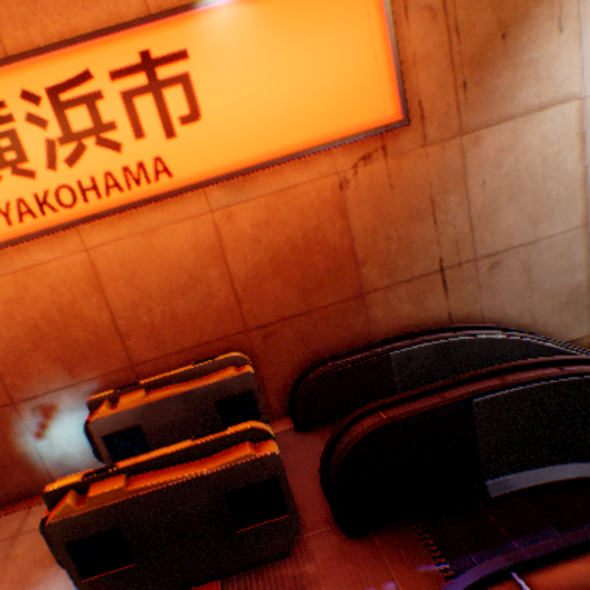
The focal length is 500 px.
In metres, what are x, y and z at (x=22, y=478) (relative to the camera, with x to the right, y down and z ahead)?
(-3.55, 2.40, 5.98)

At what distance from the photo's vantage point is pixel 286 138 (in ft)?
18.3

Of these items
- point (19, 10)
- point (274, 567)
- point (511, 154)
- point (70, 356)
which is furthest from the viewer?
point (511, 154)

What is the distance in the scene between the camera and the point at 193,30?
17.0 ft

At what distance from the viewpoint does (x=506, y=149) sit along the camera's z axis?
6308 millimetres

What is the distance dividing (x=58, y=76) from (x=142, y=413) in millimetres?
3567

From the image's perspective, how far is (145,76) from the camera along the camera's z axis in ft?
17.0

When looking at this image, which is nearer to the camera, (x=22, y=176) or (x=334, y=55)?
(x=22, y=176)

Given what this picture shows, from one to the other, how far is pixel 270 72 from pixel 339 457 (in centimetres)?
392

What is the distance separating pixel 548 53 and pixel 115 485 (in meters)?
6.44

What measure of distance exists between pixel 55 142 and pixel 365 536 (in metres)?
4.86

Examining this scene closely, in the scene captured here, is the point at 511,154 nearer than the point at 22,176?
No

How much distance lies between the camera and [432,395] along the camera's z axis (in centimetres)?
437

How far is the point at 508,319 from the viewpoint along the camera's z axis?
6827 millimetres

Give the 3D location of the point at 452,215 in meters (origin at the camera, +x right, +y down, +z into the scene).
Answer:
(1.89, -0.92, 6.36)

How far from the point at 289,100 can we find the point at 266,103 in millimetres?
249

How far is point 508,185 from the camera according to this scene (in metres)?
6.41

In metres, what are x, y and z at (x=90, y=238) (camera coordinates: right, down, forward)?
(-2.32, -0.61, 5.56)

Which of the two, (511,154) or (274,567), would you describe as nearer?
(274,567)

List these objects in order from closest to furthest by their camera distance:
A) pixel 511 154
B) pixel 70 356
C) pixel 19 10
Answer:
1. pixel 19 10
2. pixel 70 356
3. pixel 511 154

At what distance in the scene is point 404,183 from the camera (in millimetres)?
6152

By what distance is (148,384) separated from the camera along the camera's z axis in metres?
5.56

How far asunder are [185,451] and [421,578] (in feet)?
6.77
